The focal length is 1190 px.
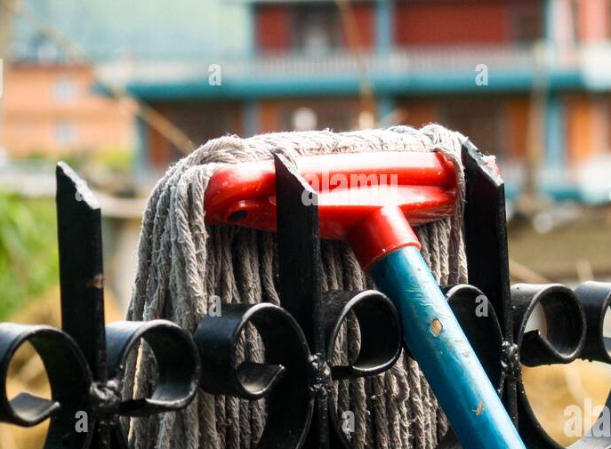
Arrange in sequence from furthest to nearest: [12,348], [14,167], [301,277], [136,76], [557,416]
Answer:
[14,167]
[136,76]
[557,416]
[301,277]
[12,348]

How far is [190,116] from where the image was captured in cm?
3301

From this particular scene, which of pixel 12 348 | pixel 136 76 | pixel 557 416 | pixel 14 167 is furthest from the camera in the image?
pixel 14 167

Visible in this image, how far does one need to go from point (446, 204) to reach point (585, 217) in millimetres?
20730

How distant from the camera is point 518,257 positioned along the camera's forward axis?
632 inches

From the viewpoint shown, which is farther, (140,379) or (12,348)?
(140,379)

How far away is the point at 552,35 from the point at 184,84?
10.1 meters

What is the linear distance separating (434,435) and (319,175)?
41cm

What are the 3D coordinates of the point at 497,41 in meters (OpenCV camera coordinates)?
(5.43, -5.18, 33.48)

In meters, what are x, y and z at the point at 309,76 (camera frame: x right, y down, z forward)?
(0.10, -3.93, 31.69)

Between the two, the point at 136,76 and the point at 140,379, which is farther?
the point at 136,76

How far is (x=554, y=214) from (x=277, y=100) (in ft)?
48.8

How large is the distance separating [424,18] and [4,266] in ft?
83.4

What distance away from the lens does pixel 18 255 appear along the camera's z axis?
8596 millimetres

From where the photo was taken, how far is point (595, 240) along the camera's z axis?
65.5ft

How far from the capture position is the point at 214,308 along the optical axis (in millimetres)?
1367

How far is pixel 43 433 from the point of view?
5.95 m

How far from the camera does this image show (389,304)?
1.39m

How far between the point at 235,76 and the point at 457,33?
6621 millimetres

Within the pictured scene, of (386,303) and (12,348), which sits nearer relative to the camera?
(12,348)

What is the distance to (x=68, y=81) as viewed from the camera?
7681cm

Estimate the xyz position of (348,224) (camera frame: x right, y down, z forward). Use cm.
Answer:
(5, 0, 145)

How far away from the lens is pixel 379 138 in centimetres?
153
